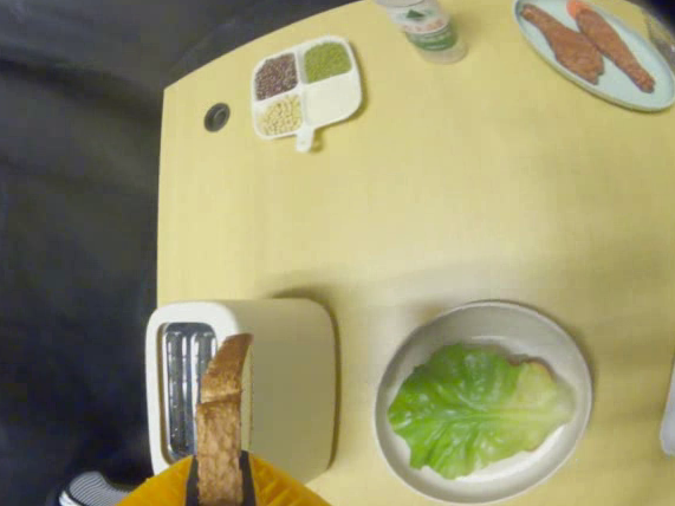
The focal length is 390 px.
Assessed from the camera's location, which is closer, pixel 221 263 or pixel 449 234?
pixel 449 234

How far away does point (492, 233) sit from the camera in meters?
0.356

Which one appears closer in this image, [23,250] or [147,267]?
[23,250]

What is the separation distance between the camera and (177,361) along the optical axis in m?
0.303

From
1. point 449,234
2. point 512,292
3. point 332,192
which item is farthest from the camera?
point 332,192

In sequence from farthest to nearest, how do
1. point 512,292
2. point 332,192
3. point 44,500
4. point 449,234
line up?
point 44,500
point 332,192
point 449,234
point 512,292

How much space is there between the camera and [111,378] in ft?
2.249

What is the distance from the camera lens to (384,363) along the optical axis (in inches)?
15.22

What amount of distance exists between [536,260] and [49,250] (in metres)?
0.750

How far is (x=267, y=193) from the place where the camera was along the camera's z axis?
0.494 m

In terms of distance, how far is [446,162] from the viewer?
0.387 metres

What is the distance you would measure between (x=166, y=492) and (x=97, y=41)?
2.578 ft

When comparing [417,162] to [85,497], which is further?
[85,497]

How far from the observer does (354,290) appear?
0.418 m

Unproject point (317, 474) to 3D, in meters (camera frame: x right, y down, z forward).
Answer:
(-0.007, 0.267, 0.352)

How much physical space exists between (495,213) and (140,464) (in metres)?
0.975

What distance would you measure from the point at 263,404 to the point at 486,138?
1.177ft

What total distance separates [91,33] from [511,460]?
91.8cm

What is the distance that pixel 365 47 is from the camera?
0.449 metres

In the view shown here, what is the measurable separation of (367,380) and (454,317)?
0.127m

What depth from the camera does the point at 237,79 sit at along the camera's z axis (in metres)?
0.555

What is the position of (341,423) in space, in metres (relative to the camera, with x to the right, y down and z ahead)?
(0.013, 0.214, 0.394)

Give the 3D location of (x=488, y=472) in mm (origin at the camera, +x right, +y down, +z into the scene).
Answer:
(163, 221, 296)
